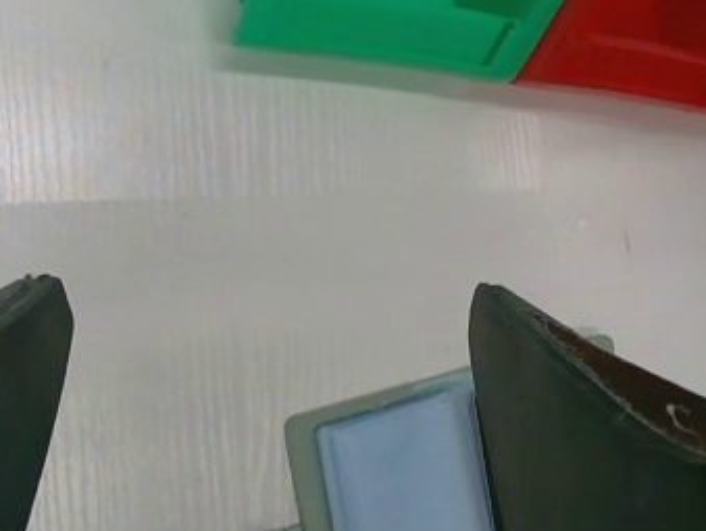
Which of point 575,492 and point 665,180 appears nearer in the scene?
point 575,492

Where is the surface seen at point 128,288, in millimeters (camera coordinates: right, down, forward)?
(-82, 8, 292)

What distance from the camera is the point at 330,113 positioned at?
0.329 meters

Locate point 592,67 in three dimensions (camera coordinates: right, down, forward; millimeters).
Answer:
(99, -82, 341)

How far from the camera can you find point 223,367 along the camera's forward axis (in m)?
0.309

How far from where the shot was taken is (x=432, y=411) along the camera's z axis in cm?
34.5

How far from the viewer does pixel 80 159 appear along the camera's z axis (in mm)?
284

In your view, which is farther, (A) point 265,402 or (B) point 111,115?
(A) point 265,402

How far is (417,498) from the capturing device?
33.9 centimetres

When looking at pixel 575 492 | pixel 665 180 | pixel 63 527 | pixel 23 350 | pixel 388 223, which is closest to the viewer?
pixel 575 492

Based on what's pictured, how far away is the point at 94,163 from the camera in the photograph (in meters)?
0.287

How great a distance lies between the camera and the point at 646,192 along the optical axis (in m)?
0.407

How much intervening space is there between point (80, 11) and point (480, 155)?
179 mm

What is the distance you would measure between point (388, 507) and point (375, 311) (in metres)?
0.078

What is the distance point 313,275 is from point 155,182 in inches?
2.87

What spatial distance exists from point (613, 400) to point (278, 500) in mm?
247

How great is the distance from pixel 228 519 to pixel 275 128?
0.493 ft

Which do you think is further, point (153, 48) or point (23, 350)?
point (153, 48)

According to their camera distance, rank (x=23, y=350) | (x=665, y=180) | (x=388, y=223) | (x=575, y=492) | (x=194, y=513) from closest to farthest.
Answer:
(x=575, y=492) < (x=23, y=350) < (x=194, y=513) < (x=388, y=223) < (x=665, y=180)

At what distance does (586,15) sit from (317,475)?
0.798ft

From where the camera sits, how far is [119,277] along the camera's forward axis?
291 millimetres

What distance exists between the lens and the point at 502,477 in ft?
0.420

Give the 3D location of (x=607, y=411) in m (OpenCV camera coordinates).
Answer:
(0.027, 0.015, 0.089)
